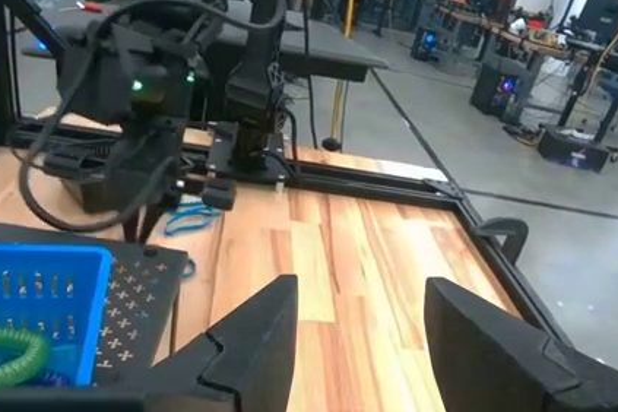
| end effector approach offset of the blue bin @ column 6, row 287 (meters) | 0.110 |
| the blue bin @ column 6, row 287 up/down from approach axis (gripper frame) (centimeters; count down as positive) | 6.1 |
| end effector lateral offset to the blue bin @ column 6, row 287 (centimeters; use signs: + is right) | -16.9 |
